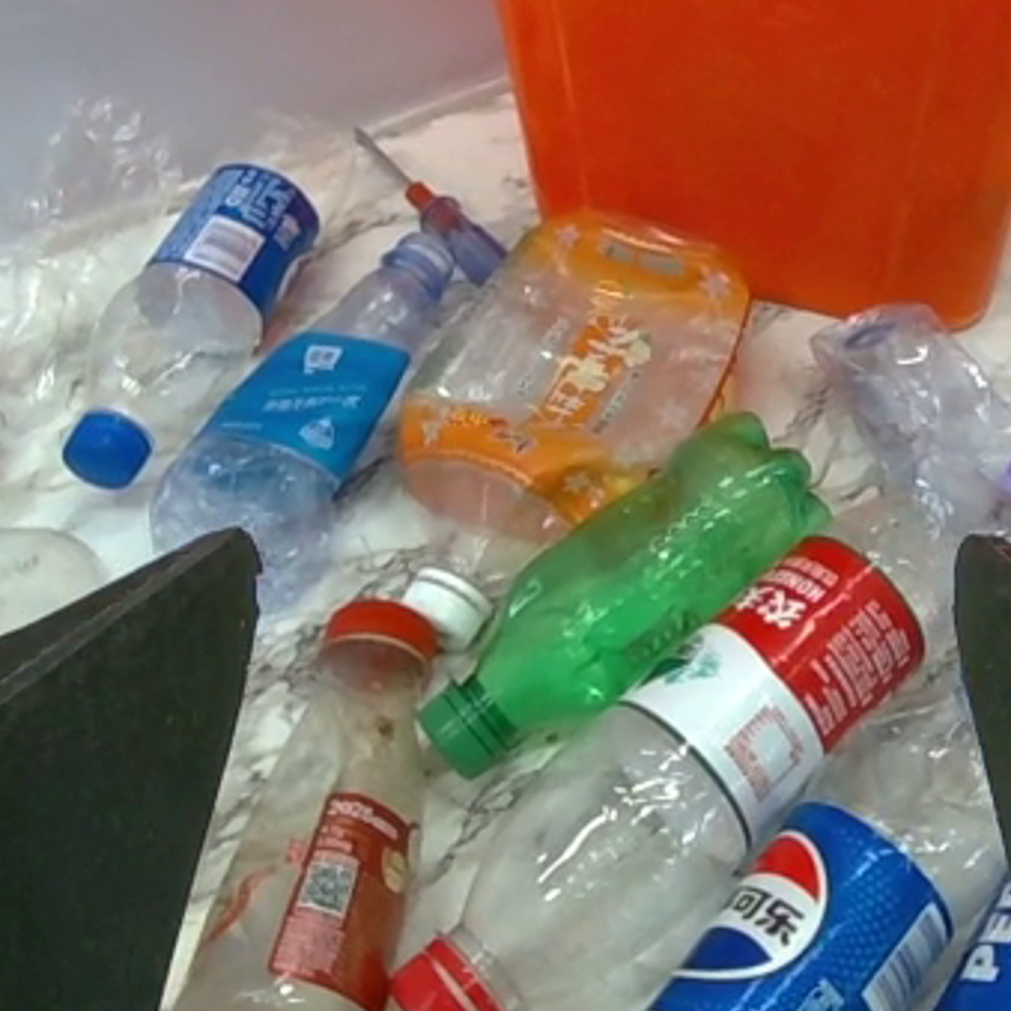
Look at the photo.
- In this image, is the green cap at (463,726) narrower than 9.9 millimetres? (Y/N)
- N
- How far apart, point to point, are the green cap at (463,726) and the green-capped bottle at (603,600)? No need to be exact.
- 62 millimetres
